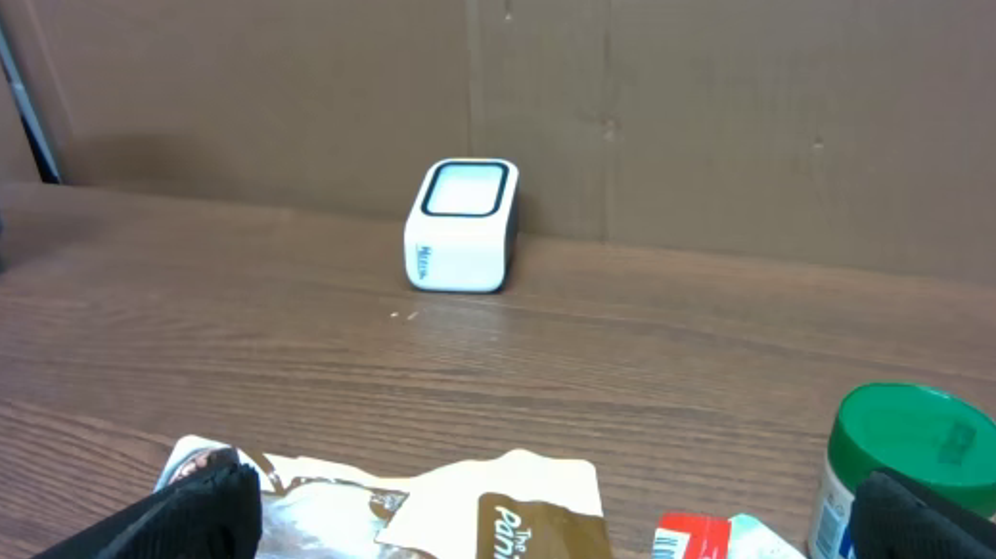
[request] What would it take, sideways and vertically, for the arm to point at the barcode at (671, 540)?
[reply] 4.9 cm right and 15.1 cm down
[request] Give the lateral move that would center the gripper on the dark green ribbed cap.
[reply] 14.7 cm right
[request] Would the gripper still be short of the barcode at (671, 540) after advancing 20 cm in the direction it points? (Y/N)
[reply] N
